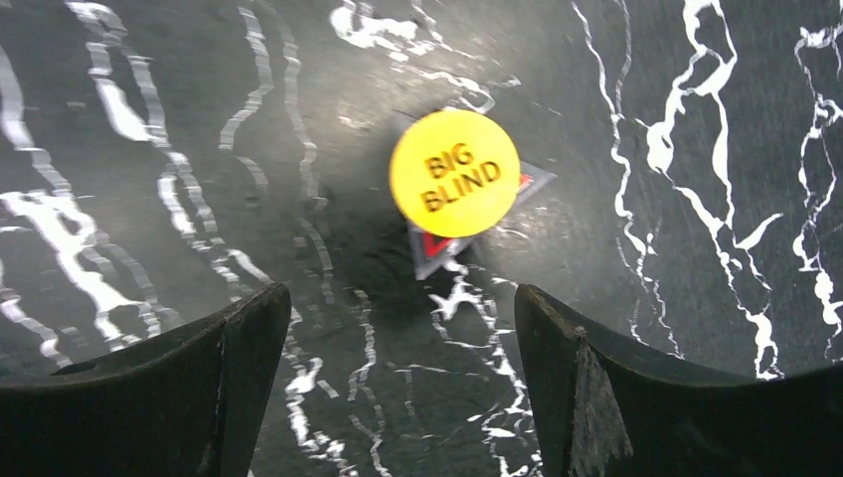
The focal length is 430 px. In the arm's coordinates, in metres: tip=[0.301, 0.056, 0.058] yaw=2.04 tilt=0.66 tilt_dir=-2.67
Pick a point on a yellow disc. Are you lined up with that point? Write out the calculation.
Yellow disc: pixel (454, 168)
Spot straight below the gripper: (403, 260)
Offset right in the image ≈ 0.021 m
Offset up in the image ≈ 0.041 m
Image right, in the arm's axes = (cos(yaw), sin(yaw)) = (cos(2.04), sin(2.04)) = (-0.452, 0.892)
Image up, in the arm's axes = (-sin(yaw), cos(yaw)) = (-0.892, -0.452)
Move = offset right × image right + offset up × image up = 0.021 × (-0.452, 0.892) + 0.041 × (-0.892, -0.452) = (-0.046, 0.000) m
Goal = tip + move = (0.301, 0.056) + (-0.046, 0.000) = (0.255, 0.056) m
Distance to move = √((-0.046)² + 0.000²) = 0.046 m
Lined up (within 0.02 m)? 0.046 ≥ 0.02, so no
